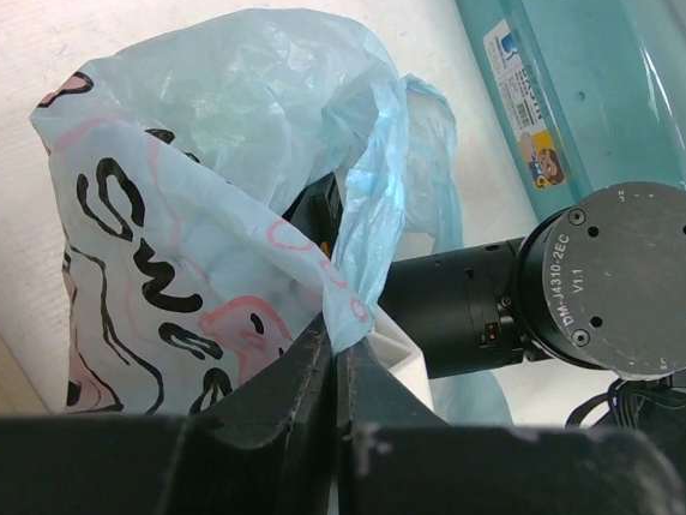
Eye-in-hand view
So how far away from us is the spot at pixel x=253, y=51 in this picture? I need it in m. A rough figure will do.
0.21 metres

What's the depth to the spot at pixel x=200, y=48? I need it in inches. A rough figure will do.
8 inches

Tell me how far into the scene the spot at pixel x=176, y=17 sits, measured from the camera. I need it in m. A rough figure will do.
0.35 metres

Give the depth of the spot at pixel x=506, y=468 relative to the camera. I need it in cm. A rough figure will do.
3 centimetres

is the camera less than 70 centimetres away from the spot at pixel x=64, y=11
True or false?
true

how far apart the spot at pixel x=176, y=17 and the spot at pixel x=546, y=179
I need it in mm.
285 millimetres

